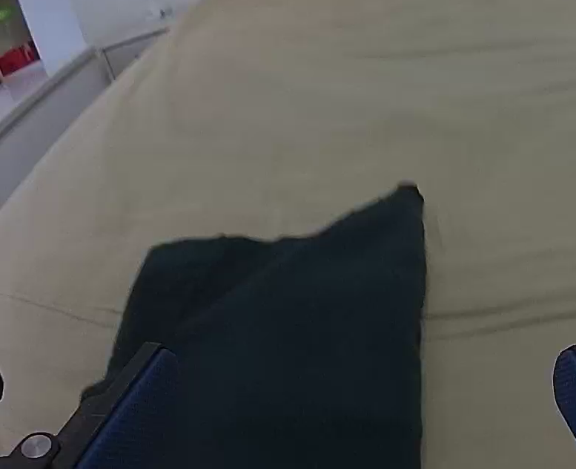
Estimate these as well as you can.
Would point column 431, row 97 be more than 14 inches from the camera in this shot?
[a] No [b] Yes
b
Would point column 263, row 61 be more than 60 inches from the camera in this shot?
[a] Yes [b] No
b
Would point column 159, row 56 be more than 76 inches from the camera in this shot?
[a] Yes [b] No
b
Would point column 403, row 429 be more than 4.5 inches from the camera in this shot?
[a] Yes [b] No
a
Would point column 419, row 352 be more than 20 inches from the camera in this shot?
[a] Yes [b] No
b
